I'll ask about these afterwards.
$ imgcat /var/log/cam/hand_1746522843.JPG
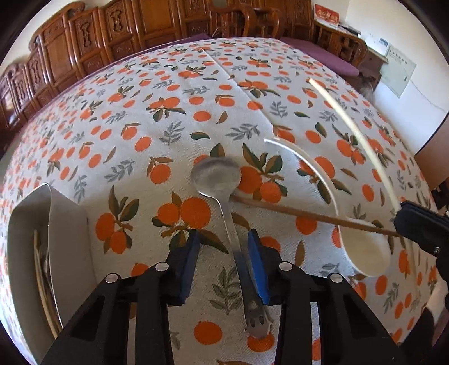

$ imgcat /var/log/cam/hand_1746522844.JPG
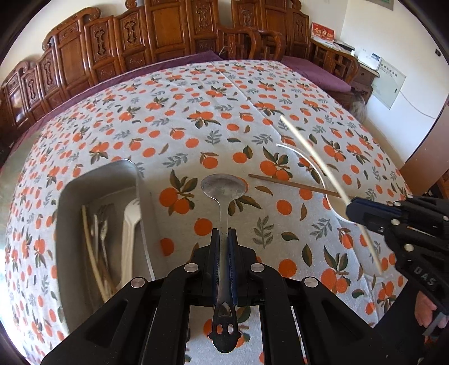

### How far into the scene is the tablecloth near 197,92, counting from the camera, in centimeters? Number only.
35.3

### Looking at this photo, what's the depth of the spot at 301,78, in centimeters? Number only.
45.6

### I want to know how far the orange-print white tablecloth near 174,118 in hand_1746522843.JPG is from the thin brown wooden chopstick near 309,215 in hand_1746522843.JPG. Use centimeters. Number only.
18.2

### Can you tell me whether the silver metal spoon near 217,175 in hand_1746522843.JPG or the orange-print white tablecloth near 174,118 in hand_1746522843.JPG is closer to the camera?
silver metal spoon

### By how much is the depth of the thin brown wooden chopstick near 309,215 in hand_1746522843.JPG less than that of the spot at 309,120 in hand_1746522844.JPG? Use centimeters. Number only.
17.6

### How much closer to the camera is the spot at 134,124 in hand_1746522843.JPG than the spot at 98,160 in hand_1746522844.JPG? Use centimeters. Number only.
5.2

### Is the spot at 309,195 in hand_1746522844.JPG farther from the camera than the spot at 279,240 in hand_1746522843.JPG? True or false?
true

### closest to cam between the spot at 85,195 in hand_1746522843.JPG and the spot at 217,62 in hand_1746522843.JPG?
spot at 85,195 in hand_1746522843.JPG

